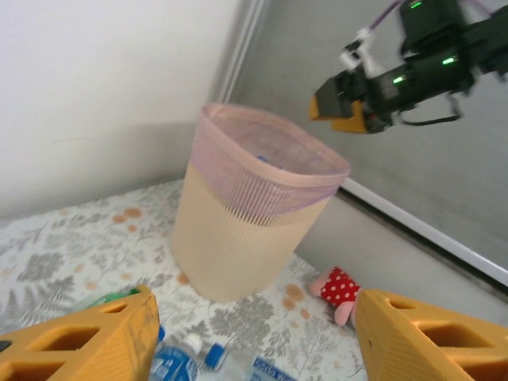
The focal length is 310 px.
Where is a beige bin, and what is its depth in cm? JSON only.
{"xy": [262, 178], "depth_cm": 43.7}
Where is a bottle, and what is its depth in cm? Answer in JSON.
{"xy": [173, 364], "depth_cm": 39.0}
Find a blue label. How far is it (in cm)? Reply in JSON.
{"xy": [262, 365], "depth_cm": 44.2}
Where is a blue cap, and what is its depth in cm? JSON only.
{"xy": [214, 356], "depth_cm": 45.1}
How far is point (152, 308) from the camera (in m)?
0.090
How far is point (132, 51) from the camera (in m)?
0.626
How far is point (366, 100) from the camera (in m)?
0.424
